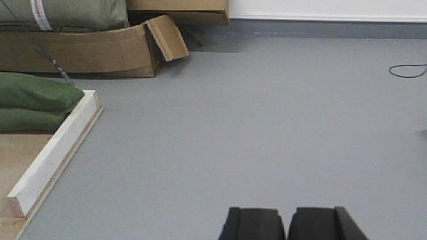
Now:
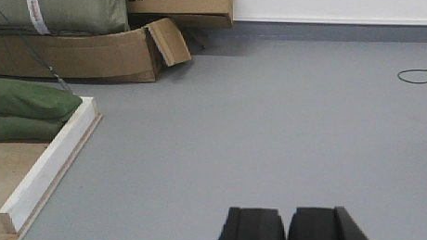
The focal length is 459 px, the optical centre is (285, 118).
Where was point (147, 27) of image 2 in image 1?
[146, 23]
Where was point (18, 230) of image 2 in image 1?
[25, 214]
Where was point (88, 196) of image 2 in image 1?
[92, 183]
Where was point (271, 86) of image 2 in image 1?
[267, 81]
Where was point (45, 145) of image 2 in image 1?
[50, 135]
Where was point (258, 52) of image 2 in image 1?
[254, 48]
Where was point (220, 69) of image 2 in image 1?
[217, 65]
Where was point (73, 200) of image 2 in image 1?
[78, 186]
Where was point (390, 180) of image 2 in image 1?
[380, 166]
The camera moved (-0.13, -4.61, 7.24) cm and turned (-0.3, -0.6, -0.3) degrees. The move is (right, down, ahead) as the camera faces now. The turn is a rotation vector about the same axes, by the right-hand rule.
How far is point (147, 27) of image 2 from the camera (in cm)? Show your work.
Match in image 1: (146, 23)
Lens distortion: small
Corrected for the turn = (146, 23) rotated by (0.3, 0.6, 0.3) degrees = (152, 20)
Parallax in y = 20 - 27 = -7 px, too small to triangulate
Depth ≈ 205.3 cm
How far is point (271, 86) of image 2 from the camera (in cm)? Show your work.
Match in image 1: (267, 81)
Lens distortion: small
Corrected for the turn = (267, 81) rotated by (0.3, 0.6, 0.3) degrees = (272, 79)
Parallax in y = 79 - 86 = -7 px, too small to triangulate
Depth ≈ 214.2 cm
